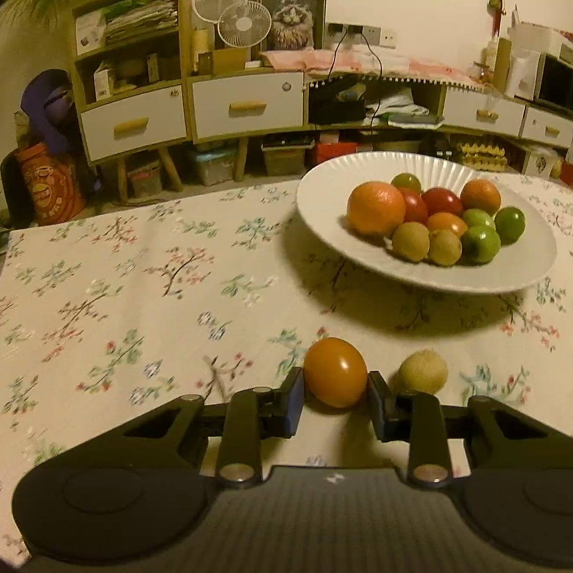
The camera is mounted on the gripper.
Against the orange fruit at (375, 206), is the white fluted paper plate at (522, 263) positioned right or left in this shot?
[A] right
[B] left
A
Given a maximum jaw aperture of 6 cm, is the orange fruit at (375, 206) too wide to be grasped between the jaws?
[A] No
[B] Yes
A
